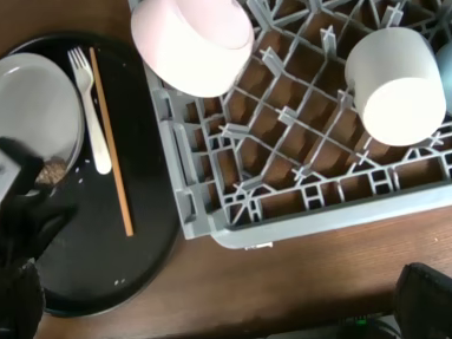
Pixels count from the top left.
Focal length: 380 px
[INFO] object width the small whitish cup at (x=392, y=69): 6.3 centimetres
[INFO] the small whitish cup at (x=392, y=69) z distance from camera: 28.0 centimetres
